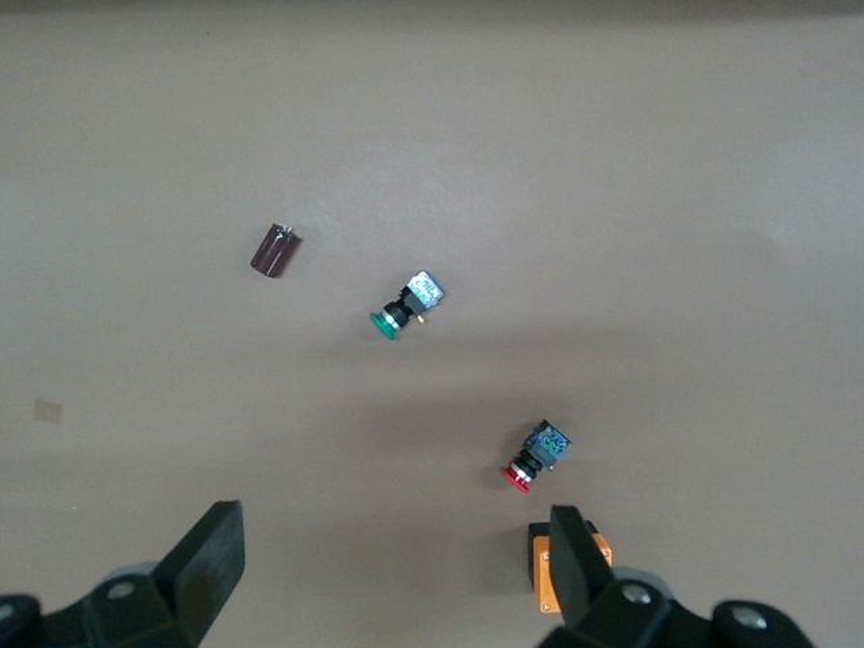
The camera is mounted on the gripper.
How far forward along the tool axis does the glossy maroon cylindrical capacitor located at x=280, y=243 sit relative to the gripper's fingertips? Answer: 39.3 cm
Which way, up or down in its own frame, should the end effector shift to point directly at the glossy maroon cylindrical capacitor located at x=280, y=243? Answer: up
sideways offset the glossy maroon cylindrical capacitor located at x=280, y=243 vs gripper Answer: 14.7 cm left
